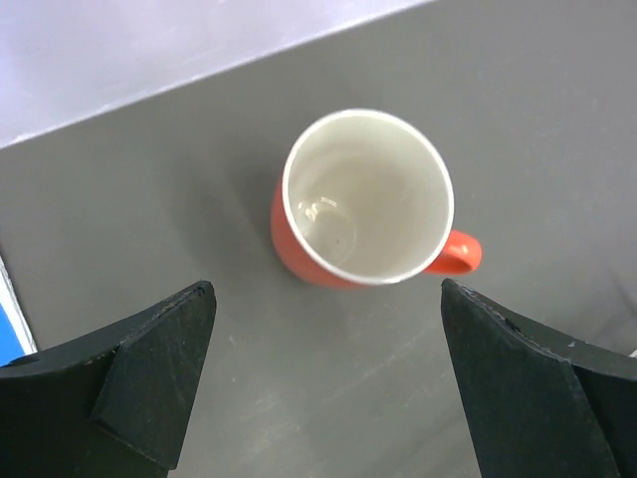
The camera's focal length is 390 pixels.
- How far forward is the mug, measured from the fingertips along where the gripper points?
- 10 cm more.
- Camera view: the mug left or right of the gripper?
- Right, as far as I can tell.
